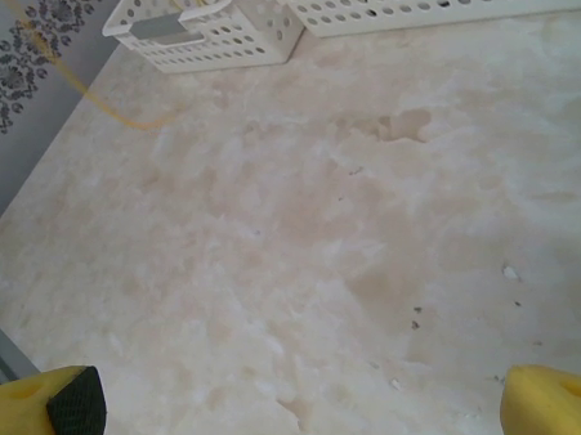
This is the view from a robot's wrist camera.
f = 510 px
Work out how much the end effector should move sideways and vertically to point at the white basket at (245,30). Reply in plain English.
Translate 1.7 inches left and 0.6 inches up.

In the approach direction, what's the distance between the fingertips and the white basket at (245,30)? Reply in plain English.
I'd say 14.6 inches.

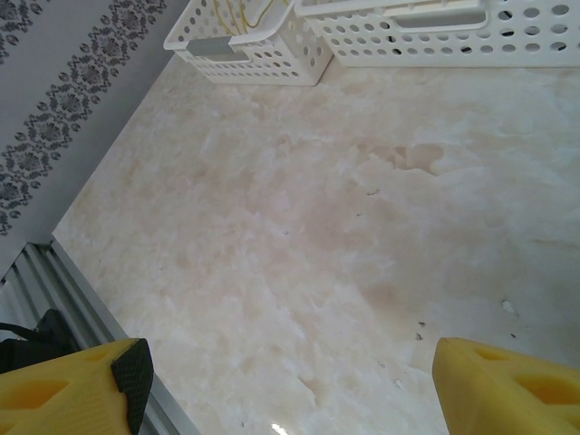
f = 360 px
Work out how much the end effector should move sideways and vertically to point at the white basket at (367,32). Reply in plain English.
Translate 2.6 inches right and 3.4 inches up.

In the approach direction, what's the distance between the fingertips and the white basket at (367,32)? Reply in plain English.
I'd say 10.6 inches.

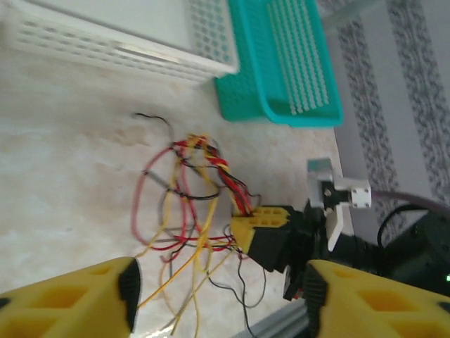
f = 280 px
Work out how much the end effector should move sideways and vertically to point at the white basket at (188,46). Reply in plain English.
Translate 2.1 inches left and 2.3 inches up.

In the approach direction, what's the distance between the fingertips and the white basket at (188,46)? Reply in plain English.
I'd say 15.5 inches.

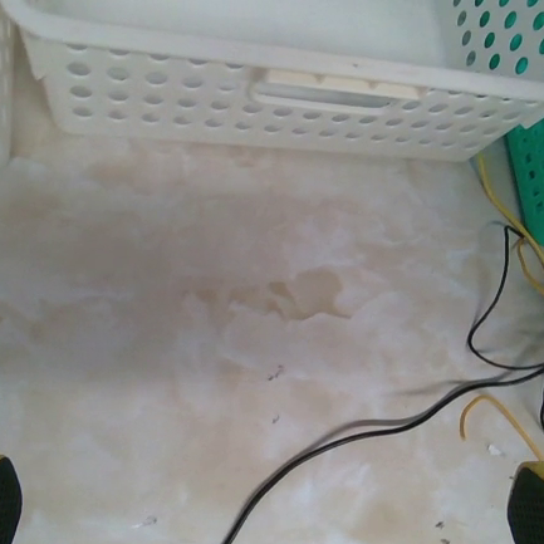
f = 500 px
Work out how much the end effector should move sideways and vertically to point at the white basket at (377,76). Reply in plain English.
Translate 1.8 inches right and 2.7 inches up.

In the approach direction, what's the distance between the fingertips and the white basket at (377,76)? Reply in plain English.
I'd say 5.8 inches.

